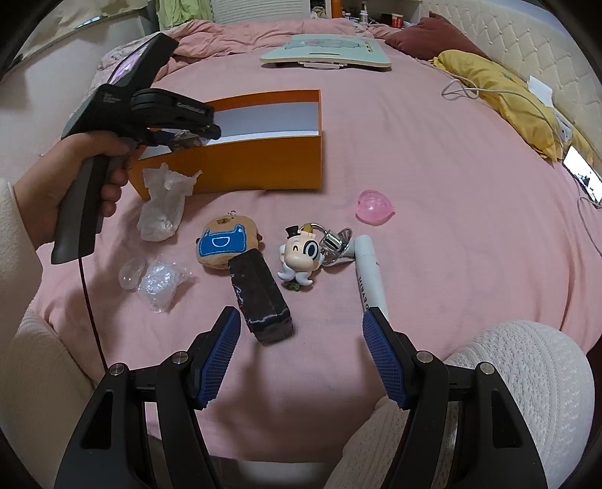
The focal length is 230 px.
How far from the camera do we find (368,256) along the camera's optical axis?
6.64 inches

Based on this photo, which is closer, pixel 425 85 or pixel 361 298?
pixel 361 298

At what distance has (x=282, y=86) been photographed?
0.402 metres

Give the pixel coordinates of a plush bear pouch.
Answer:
[226,241]

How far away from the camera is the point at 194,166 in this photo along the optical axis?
20.6cm

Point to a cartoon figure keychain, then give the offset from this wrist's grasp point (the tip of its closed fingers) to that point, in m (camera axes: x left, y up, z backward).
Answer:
(301, 256), offset (0.000, 0.034, -0.034)

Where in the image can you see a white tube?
(371, 278)

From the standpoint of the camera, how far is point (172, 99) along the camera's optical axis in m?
0.132

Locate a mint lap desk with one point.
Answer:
(327,53)

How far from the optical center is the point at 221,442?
4.59 inches

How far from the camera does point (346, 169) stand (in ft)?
0.803

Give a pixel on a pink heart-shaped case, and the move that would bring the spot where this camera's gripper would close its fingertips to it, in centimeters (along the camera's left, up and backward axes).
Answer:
(374, 207), offset (-7.0, 7.9, -7.9)

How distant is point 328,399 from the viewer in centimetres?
13.2

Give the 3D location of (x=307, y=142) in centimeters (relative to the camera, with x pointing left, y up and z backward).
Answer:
(-0.7, 9.4, -18.4)

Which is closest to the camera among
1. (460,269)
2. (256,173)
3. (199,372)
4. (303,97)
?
(199,372)

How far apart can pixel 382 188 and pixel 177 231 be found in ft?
0.715

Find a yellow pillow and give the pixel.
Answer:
[497,87]

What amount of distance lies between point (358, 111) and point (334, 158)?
0.483ft

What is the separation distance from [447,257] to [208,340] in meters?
0.197

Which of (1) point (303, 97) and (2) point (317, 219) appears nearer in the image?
(2) point (317, 219)

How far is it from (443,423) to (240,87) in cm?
60.1

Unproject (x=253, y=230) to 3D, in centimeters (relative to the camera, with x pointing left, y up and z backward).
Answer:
(3.8, 1.8, -18.6)

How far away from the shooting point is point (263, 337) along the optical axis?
14.2 centimetres
